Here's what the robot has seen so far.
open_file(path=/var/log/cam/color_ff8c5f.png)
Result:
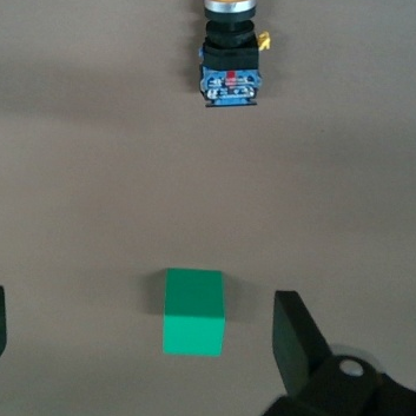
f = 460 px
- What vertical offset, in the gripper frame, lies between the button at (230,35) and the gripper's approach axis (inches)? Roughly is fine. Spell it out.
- up by five inches
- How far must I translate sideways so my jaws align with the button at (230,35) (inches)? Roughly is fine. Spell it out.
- right by two inches
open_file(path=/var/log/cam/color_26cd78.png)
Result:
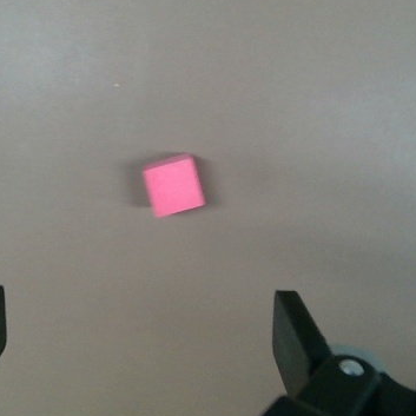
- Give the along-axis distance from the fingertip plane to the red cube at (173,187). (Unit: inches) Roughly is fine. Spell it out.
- fifteen inches
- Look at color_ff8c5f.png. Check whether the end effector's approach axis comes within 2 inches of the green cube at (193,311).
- no
